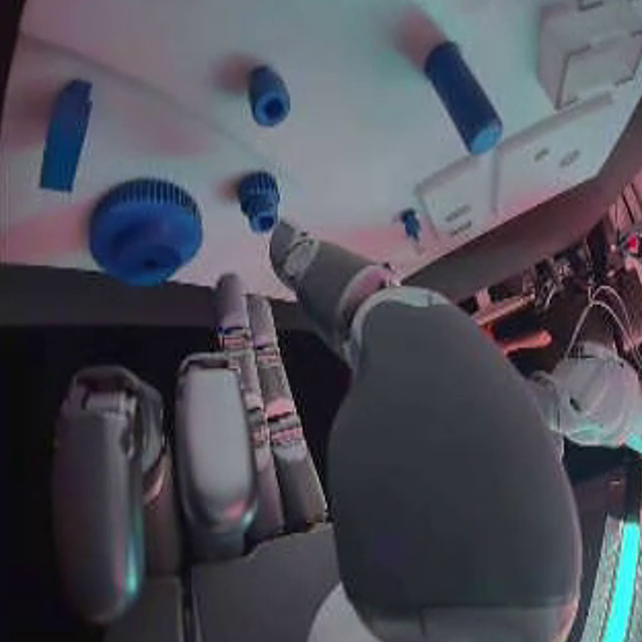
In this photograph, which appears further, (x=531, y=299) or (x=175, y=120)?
(x=531, y=299)

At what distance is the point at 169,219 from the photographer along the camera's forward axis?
0.410ft

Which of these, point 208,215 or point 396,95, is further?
point 208,215

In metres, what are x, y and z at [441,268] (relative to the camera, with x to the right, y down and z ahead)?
(0.174, -0.065, 0.382)

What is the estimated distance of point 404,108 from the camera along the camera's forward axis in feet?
0.385

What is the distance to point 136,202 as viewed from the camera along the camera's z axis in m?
0.109

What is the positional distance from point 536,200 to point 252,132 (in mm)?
307

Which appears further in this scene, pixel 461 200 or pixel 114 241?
pixel 461 200

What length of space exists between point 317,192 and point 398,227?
3.93 inches

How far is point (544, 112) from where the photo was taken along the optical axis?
0.448ft

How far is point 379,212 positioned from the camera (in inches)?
8.23

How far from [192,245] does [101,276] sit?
3.02 inches

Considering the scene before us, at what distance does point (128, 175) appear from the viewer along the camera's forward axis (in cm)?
10.4

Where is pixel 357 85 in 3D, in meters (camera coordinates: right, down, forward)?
(0.014, -0.078, 0.101)

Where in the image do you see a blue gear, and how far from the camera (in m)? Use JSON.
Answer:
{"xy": [145, 227], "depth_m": 0.119}

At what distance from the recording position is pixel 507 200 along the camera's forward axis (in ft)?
0.763

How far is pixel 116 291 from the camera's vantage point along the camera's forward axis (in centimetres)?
17.6

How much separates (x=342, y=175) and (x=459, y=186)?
0.328ft
